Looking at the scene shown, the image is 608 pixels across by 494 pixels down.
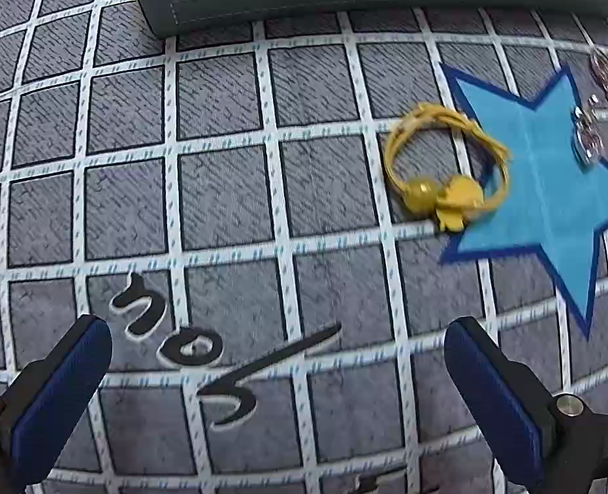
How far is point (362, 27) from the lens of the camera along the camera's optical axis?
0.159m

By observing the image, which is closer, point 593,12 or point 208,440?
point 208,440

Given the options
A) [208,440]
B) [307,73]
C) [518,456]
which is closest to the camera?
[518,456]

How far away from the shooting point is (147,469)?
12.9 cm

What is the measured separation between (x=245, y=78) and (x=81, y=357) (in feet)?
0.393

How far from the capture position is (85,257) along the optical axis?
0.137 meters

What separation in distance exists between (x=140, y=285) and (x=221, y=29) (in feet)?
0.369

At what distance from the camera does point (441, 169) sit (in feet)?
0.502

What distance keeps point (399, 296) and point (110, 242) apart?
4.30 inches

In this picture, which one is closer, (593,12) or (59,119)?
(59,119)

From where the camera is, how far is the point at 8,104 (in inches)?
5.56

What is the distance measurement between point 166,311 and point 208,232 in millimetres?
33

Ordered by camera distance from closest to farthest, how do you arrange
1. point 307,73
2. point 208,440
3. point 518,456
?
point 518,456
point 208,440
point 307,73

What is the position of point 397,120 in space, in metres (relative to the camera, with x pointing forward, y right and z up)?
(0.154, 0.038, 0.050)

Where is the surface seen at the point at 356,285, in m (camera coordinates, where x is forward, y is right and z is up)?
(0.144, 0.019, -0.014)

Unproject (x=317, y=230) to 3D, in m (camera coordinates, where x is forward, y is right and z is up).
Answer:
(0.146, 0.005, 0.006)

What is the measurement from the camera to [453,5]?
6.45 inches

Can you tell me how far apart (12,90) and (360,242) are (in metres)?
0.172

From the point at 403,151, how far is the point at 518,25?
10.9 cm

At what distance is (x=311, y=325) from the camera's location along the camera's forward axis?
141mm

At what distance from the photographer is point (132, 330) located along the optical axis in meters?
0.135

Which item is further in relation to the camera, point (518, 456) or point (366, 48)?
point (366, 48)

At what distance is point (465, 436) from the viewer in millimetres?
140
